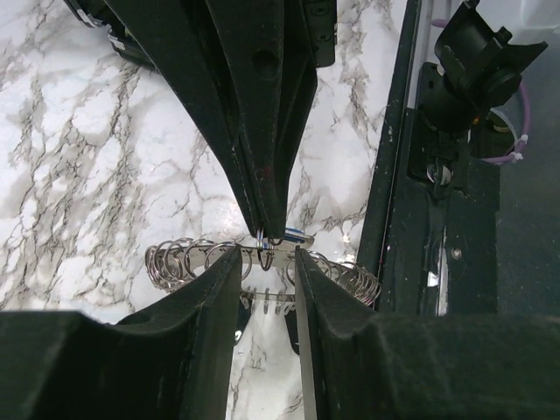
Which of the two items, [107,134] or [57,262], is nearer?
[57,262]

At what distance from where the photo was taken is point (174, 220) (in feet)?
1.161

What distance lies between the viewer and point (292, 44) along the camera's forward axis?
0.429ft

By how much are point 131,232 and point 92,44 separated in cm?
27.7

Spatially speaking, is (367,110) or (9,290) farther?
(367,110)

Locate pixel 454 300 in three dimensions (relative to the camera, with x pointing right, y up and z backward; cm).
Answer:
(17.6, -8.8, -34.7)

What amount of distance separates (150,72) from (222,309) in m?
0.422

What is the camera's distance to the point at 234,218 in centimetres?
36.2

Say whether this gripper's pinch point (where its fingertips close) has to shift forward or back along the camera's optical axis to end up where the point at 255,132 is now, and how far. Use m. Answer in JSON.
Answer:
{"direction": "back", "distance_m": 0.031}

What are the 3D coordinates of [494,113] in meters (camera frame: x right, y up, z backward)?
(0.295, 0.140, -0.471)

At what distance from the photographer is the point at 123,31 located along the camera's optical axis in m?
0.411

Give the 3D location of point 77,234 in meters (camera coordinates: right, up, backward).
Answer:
(-0.203, -0.020, -0.336)

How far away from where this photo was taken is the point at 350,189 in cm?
39.3

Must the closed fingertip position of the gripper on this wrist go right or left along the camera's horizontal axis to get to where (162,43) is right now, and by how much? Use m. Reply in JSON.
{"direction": "left", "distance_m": 0.028}

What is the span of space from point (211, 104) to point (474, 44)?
0.319 meters

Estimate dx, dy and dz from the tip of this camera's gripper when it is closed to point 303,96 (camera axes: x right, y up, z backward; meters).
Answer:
(0.016, 0.073, -0.010)

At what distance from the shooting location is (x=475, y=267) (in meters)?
0.366

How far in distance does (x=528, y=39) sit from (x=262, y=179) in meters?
0.310

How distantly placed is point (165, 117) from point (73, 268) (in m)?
0.195

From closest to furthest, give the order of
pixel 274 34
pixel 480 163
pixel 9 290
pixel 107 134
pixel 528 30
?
pixel 274 34
pixel 528 30
pixel 9 290
pixel 107 134
pixel 480 163

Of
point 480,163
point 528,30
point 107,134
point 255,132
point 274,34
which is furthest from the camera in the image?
point 480,163

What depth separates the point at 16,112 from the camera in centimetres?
38.6

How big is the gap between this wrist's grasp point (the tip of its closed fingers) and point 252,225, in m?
0.015

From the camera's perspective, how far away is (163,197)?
36.3cm

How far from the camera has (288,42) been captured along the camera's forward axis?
12.9 centimetres

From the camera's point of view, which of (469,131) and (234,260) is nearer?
(234,260)

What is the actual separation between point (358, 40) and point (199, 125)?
46.6 centimetres
